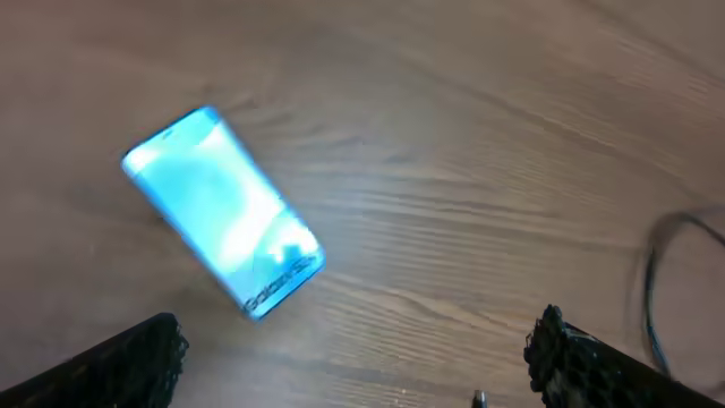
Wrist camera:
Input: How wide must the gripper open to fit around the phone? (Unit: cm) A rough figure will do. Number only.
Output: 8
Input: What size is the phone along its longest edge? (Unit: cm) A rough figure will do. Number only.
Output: 16
